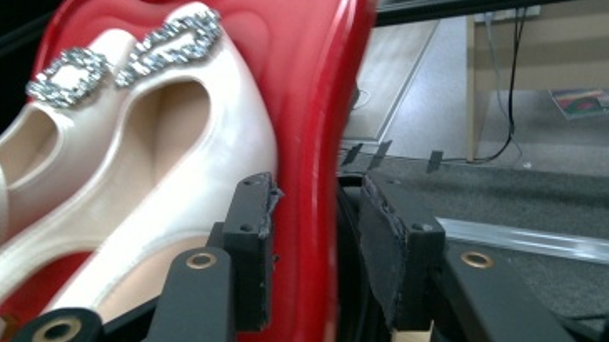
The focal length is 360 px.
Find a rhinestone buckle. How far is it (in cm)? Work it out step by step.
Position in the image: (79, 57)
Opposite edges: (44, 102), (98, 53)
Apparent size = sqrt((98 - 44)**2 + (102 - 53)**2) = 73 px
Physical size ~ 4.2 cm
Depth = focal length * physical size / apparent size = 360 * 4.2 / 73 = 20.7 cm
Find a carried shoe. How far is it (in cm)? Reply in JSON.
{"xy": [45, 137], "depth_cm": 24.1}
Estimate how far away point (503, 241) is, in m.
1.21
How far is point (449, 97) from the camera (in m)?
1.90
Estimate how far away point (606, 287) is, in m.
1.01
